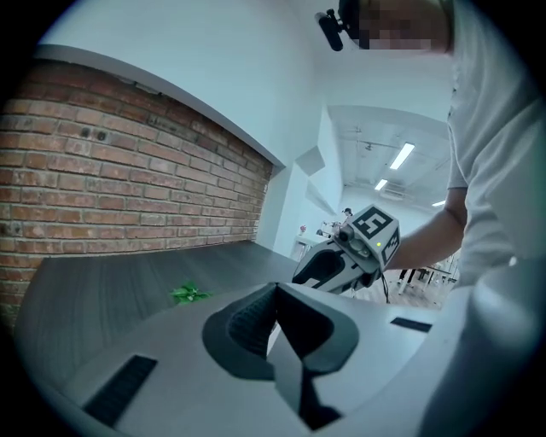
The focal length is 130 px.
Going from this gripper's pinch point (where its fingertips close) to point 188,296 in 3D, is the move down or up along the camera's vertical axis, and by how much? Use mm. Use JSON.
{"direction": "down", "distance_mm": 130}

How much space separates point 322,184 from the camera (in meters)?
1.991

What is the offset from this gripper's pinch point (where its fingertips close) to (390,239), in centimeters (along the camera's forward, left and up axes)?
(3.8, -16.2, 2.3)

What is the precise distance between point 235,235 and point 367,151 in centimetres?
350.9

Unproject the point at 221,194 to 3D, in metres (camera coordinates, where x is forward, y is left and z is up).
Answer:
(0.711, 0.300, 0.143)

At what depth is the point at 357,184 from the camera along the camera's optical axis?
4.111 meters

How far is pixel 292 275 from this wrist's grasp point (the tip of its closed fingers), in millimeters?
581

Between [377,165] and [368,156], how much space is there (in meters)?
0.527

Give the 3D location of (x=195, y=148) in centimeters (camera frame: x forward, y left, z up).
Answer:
(51.5, 36.7, 33.2)

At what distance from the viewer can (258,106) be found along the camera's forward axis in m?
0.577

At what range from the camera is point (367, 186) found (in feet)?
12.966

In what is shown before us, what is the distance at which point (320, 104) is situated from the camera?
0.828 m

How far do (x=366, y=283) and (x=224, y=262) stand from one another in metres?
0.575

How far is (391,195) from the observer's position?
11.809 feet

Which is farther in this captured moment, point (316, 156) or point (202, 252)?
point (316, 156)

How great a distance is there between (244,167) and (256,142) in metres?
0.184

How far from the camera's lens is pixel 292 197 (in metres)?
1.069

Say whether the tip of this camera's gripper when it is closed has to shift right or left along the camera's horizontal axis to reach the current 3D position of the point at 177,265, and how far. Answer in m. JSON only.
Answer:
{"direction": "left", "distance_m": 0.397}

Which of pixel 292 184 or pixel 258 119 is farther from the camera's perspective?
pixel 292 184

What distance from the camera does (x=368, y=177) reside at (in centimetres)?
372.1

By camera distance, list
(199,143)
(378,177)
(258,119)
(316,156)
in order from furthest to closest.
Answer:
(378,177) → (316,156) → (258,119) → (199,143)

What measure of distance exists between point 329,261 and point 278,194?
32.53 inches

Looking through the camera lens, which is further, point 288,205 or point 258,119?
point 288,205

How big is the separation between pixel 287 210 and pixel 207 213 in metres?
0.625

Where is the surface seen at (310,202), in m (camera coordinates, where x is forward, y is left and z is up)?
(2.219, -0.668, 0.285)

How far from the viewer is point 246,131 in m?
0.573

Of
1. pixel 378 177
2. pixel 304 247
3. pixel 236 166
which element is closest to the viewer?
pixel 236 166
